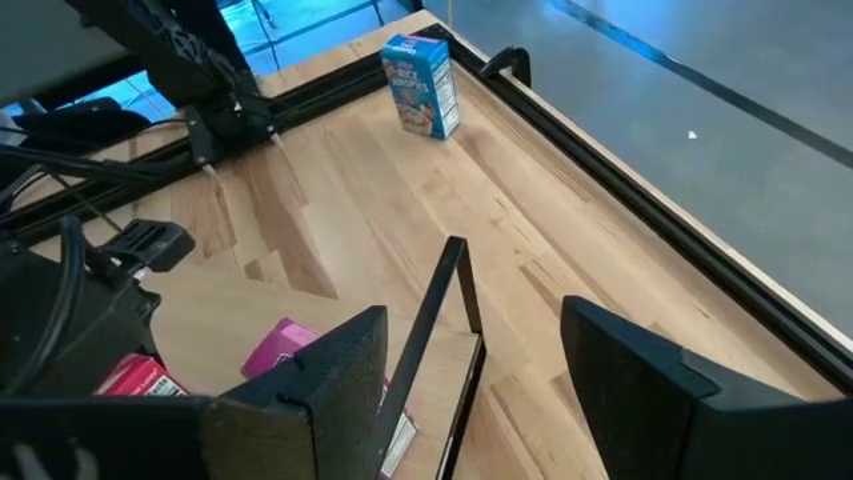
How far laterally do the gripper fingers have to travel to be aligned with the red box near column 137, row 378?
Roughly 0.182 metres to the left for the red box near column 137, row 378.
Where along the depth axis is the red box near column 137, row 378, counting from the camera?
Maybe 0.246 metres.
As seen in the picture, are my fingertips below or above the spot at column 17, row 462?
In the picture, the fingertips are above the spot at column 17, row 462.
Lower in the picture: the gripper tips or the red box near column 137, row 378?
In the picture, the red box near column 137, row 378 appears lower than the gripper tips.
